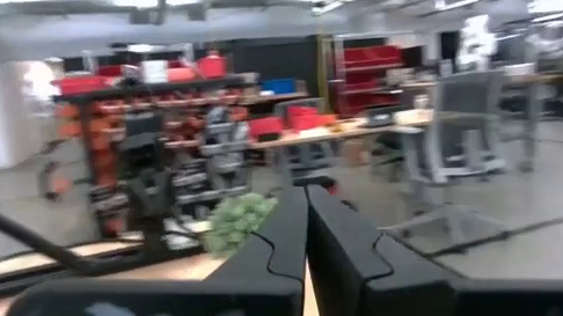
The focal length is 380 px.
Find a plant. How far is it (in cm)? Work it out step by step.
Position in the image: (240, 221)
Edge pixels: (205, 249), (261, 193)
Span in the image = sqrt((261 - 205)^2 + (249 - 193)^2) = 79 px
Physical span: about 13.1 cm
Distance = focal length * physical span / span in the image = 380 * 13.1 / 79 = 63.0 cm
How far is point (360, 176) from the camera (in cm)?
384.9
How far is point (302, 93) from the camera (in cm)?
426.6
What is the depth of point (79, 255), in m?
0.708
